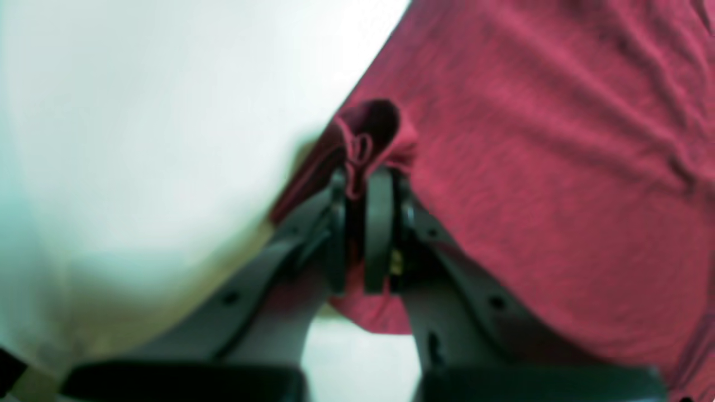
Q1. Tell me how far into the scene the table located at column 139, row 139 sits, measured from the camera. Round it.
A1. I'd estimate 14 centimeters.

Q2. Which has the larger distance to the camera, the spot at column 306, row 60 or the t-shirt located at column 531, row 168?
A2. The t-shirt located at column 531, row 168 sits farther back.

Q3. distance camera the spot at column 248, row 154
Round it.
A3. 15 centimeters.

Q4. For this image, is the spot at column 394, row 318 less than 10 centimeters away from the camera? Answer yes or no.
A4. No.

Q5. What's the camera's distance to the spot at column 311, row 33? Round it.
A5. That's 14 centimeters.

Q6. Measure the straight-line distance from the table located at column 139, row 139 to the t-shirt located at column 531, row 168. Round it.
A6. approx 20 centimeters

